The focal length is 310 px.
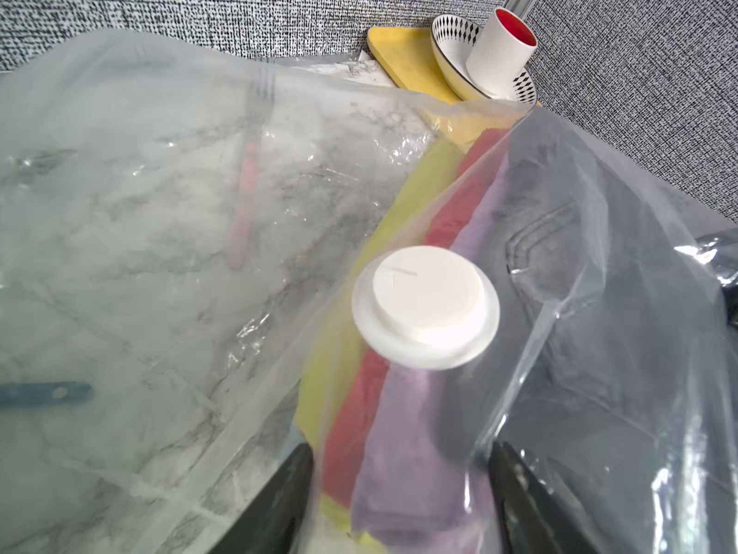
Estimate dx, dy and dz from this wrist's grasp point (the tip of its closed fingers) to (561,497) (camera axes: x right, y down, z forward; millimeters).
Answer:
(58, 20, 6)

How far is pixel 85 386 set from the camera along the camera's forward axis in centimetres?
18.7

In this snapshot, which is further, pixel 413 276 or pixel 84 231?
pixel 84 231

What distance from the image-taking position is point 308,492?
0.089m

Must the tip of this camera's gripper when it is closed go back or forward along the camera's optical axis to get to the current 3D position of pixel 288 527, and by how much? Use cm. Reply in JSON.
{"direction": "back", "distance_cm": 1.9}

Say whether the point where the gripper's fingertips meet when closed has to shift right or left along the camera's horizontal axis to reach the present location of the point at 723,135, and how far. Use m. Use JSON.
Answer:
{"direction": "right", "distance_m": 0.568}

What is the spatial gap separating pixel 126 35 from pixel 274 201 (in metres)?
0.189

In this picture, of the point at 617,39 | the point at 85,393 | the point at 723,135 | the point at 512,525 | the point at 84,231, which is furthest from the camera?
the point at 617,39

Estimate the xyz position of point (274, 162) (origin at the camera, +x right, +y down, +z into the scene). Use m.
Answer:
(-0.087, -0.101, 0.303)

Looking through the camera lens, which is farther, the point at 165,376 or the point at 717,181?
the point at 717,181

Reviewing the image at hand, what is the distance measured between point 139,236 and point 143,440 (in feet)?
0.417

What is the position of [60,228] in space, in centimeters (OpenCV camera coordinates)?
(-19.7, -2.9, 21.9)

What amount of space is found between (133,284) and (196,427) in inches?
3.83

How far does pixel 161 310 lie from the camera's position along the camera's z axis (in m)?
0.216

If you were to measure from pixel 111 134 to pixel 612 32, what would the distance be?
0.736 meters

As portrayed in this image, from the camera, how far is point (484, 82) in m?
0.488

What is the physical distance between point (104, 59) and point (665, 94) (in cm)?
76.8

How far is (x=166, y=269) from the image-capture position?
0.750 ft

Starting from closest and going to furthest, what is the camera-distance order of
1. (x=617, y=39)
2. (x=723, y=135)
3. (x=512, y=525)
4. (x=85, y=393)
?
(x=512, y=525) → (x=85, y=393) → (x=723, y=135) → (x=617, y=39)

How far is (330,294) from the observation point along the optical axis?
26.2 cm

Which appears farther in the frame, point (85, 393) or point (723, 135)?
point (723, 135)

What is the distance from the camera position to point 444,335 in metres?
0.081

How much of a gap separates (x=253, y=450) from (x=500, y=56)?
55.7 centimetres

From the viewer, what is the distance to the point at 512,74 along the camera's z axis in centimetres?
47.3

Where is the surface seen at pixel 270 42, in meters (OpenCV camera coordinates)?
(-0.111, -0.254, 0.374)

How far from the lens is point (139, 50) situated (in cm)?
31.0

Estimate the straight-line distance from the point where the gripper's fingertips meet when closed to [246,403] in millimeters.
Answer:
146
